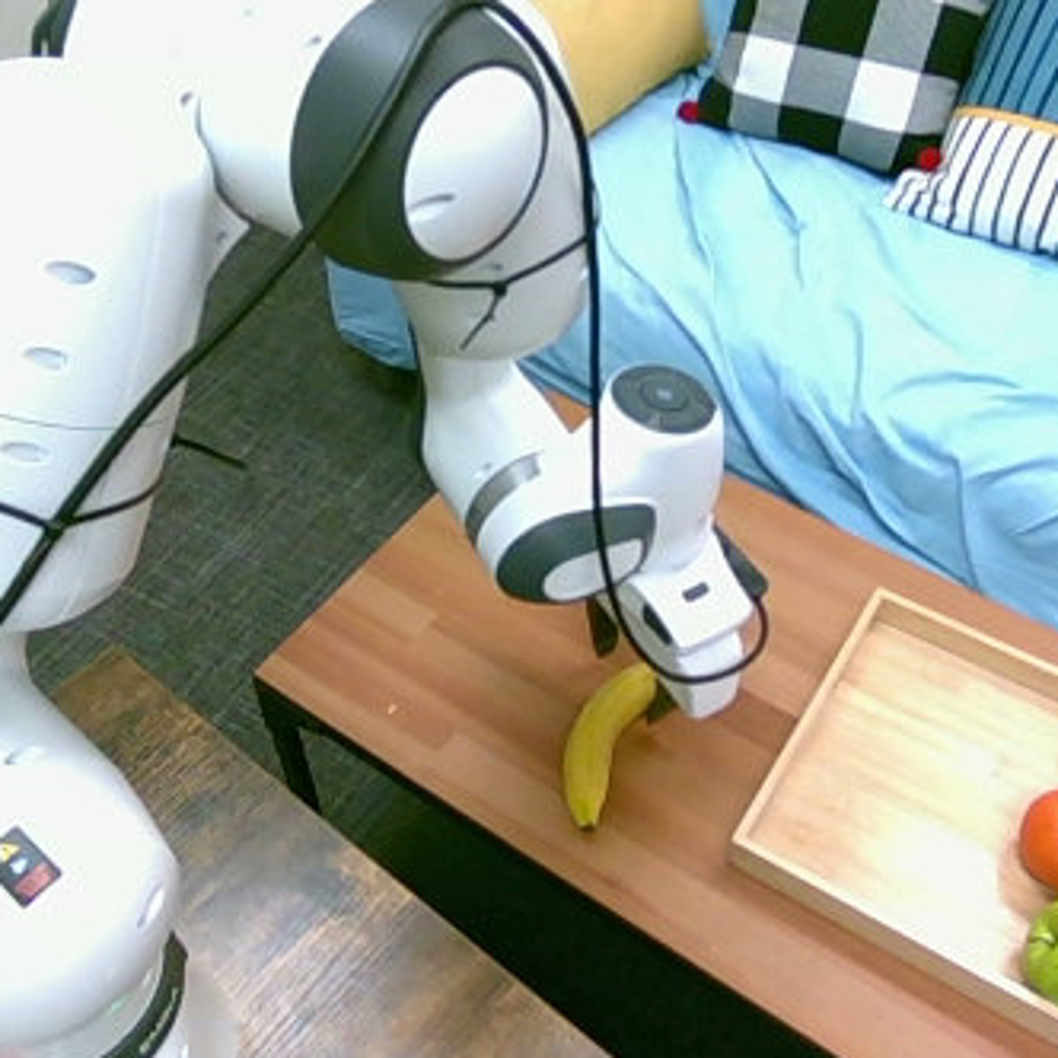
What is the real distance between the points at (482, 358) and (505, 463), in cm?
19.0
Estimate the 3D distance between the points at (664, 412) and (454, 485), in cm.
14.8
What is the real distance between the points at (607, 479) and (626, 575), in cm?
6.6
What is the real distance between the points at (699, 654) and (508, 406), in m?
0.226
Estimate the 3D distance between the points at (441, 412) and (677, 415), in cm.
15.1
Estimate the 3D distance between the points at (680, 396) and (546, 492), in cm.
10.7
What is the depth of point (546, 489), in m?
0.816
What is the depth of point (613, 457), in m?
0.813
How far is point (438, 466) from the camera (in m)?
0.859
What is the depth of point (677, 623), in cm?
89.7
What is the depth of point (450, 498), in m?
0.857
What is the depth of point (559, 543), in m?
0.799
